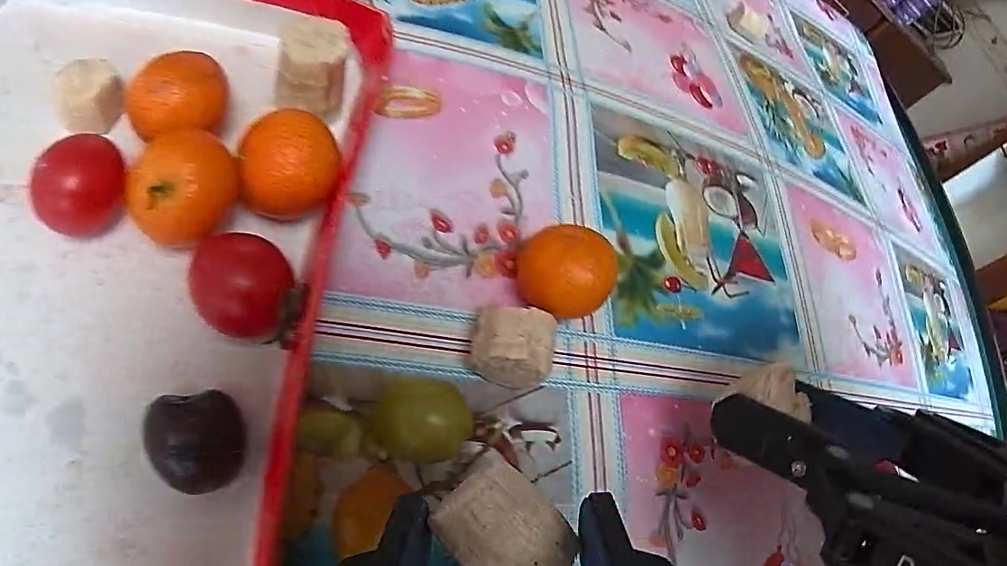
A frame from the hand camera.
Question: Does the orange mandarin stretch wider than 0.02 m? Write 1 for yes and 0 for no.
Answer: 1

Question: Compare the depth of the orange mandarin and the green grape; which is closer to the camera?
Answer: Going with the green grape.

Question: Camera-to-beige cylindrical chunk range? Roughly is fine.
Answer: It's 0.11 m away.

